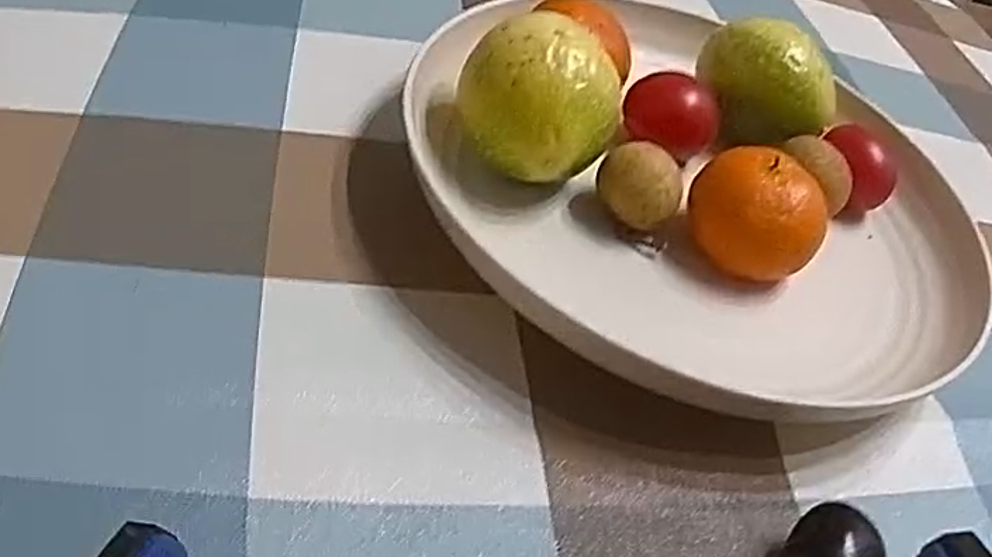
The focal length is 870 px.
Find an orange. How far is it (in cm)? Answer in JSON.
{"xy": [756, 217], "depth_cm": 23.9}
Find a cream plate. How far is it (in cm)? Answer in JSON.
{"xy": [889, 311], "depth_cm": 26.6}
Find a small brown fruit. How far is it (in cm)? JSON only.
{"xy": [842, 177], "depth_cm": 27.3}
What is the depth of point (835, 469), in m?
0.217
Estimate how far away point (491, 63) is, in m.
0.234
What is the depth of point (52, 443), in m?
0.161
